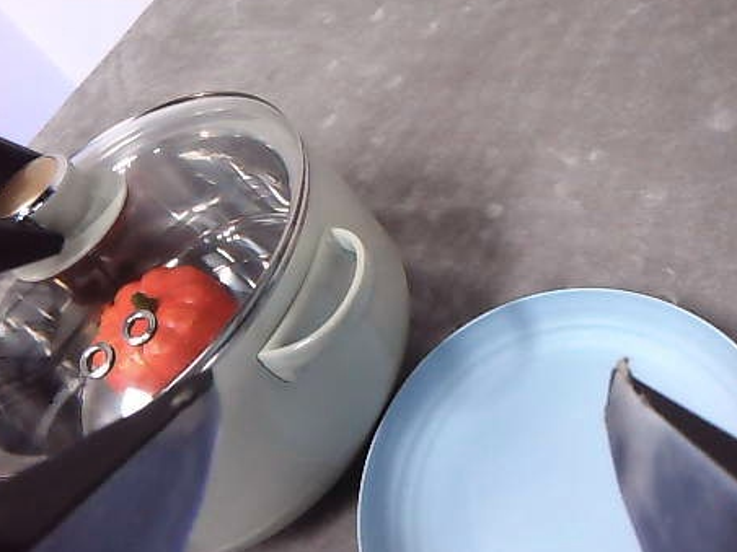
fingertips to the pumpkin at (165, 316) (centimetres): 28.1
the plate at (564, 463) left or right of hand: right
forward reach from the jaw tips to the plate at (564, 463) (centimetres): 17.7
